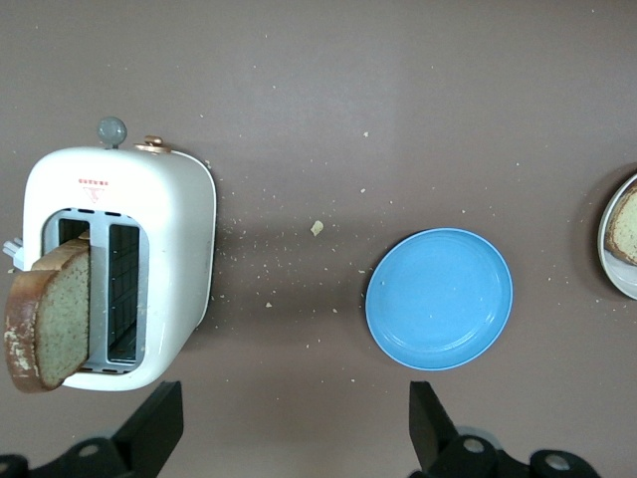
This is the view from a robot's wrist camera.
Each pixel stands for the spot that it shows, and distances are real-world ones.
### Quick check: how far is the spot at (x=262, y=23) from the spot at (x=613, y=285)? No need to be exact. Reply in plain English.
Best guess: 59 centimeters.

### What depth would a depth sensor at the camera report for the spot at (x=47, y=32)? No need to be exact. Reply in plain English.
44 centimeters from the camera.

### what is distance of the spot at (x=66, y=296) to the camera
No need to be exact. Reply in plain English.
The camera is 30 centimeters from the spot at (x=66, y=296).

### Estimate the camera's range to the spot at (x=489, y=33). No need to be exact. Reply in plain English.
That's 47 centimeters.

